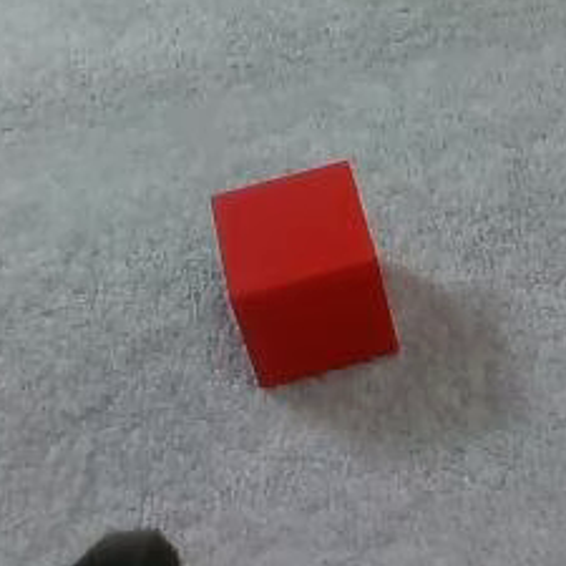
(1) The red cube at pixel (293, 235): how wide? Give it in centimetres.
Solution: roughly 3.7 cm
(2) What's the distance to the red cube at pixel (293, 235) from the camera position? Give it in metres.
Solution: I'd say 0.388 m.
